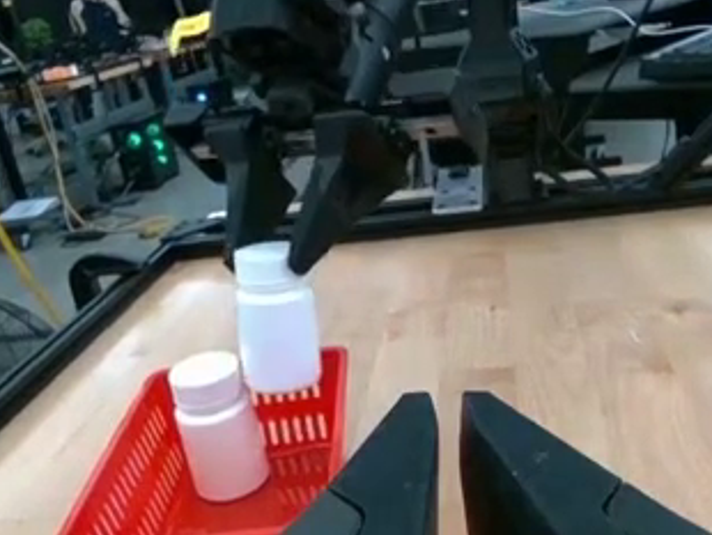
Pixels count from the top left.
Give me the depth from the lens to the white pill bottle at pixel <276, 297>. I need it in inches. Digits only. 14.1
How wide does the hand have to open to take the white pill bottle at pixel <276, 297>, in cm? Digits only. 3.8
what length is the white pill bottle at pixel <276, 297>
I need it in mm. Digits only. 74
